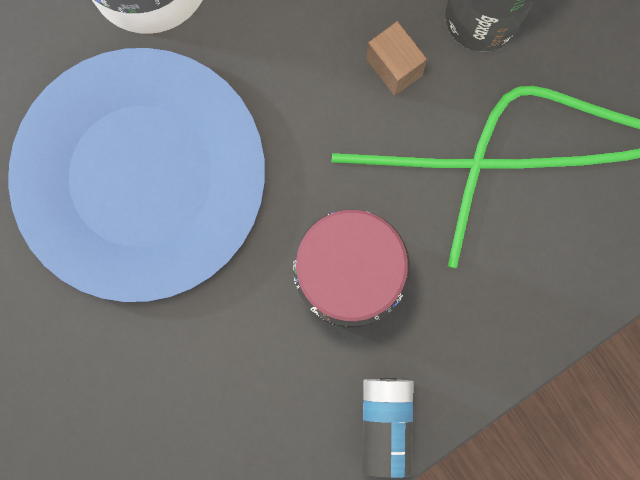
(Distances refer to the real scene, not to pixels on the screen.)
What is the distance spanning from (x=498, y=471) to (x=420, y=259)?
2.650ft

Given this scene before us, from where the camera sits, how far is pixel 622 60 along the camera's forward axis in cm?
62.8

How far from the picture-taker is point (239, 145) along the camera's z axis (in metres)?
0.615

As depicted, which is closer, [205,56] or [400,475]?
[400,475]

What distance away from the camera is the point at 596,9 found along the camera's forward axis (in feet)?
2.074

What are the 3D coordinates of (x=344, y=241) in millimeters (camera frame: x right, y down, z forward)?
(14, 1, 515)

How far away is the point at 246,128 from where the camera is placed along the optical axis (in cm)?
61.5

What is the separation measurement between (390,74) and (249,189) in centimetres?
12.3

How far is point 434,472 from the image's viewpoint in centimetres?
132.8

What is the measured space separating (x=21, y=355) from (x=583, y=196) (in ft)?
1.329

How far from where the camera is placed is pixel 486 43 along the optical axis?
1.997 ft

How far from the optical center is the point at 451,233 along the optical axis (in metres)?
0.618

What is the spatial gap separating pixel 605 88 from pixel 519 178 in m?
0.089

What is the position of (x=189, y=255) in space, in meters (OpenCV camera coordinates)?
(-0.089, 0.011, 0.609)

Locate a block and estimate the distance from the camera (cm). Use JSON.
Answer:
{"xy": [396, 58], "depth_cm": 59.2}

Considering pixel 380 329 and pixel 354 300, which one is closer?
pixel 354 300

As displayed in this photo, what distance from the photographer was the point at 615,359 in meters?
1.340

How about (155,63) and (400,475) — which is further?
(155,63)

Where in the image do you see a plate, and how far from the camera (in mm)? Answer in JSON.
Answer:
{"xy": [136, 174], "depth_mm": 623}
